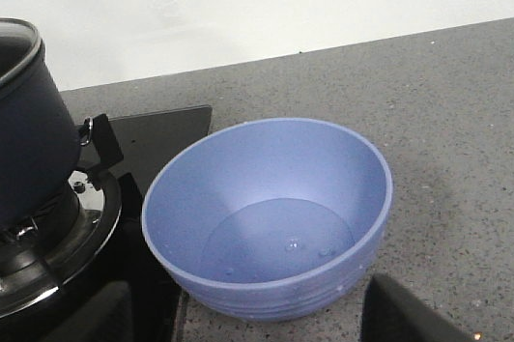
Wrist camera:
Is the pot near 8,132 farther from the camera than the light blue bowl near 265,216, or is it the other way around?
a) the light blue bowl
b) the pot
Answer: a
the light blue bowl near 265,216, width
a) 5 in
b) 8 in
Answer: a
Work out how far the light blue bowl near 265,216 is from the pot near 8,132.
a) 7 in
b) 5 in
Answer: a
